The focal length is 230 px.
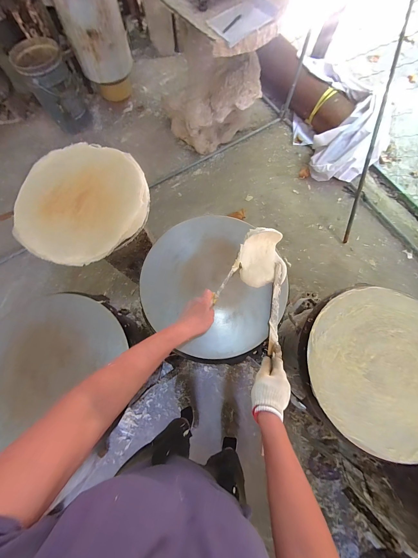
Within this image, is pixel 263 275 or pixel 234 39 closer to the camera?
pixel 263 275

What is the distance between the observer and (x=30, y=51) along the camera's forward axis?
1.615 metres

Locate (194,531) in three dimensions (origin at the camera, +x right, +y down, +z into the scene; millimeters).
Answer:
(-15, 269, 251)

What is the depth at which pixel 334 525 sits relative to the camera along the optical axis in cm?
111.6

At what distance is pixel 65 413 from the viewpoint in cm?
28.6

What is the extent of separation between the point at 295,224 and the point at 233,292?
1.189 metres

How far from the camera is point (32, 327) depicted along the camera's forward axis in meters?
0.596

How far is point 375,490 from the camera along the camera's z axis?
733 millimetres

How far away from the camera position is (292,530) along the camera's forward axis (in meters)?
0.332

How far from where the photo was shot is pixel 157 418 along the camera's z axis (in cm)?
127.4

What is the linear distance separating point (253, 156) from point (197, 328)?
1714 mm

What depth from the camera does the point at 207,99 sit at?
1.512m

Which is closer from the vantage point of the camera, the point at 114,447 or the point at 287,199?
the point at 114,447

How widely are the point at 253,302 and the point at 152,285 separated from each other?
0.267 m

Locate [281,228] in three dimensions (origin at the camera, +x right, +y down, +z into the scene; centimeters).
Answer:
(49.7, -34.5, 160.3)

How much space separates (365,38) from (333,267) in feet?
5.133

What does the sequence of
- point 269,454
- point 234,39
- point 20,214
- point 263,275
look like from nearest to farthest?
1. point 269,454
2. point 263,275
3. point 20,214
4. point 234,39

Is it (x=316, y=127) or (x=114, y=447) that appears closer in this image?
(x=114, y=447)

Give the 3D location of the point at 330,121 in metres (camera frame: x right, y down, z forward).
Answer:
(0.874, -1.129, 1.685)

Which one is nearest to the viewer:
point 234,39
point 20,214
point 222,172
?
point 20,214

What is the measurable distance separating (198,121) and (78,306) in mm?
1500

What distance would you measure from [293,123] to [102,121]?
1.598 metres

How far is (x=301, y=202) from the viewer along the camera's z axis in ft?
5.378
